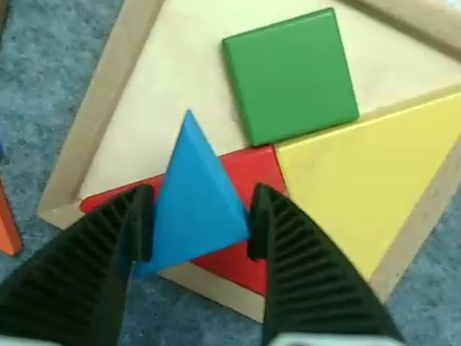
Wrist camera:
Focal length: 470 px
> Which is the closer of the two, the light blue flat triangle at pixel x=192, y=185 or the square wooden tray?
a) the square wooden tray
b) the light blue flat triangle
b) the light blue flat triangle
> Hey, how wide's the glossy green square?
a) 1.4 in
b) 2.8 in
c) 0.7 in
a) 1.4 in
